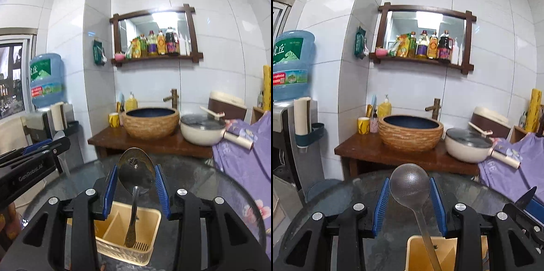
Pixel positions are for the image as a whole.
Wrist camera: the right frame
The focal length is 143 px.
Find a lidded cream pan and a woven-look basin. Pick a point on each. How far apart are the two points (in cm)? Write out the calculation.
Lidded cream pan: at (468, 145), depth ≈ 65.2 cm
Woven-look basin: at (411, 132), depth ≈ 66.6 cm
Difference in the image plane ≈ 28.6 cm
Depth difference = 66.6 - 65.2 = 1.4 cm
Distance = √(difference in the image plane² + depth difference²) = √(28.6² + 1.4²) = 28.6 cm
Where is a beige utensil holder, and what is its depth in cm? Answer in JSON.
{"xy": [414, 244], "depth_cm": 16.0}
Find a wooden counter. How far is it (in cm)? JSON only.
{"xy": [369, 147], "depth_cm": 77.2}
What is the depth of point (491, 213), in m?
0.386
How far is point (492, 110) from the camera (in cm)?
99.3
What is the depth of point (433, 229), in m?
0.332
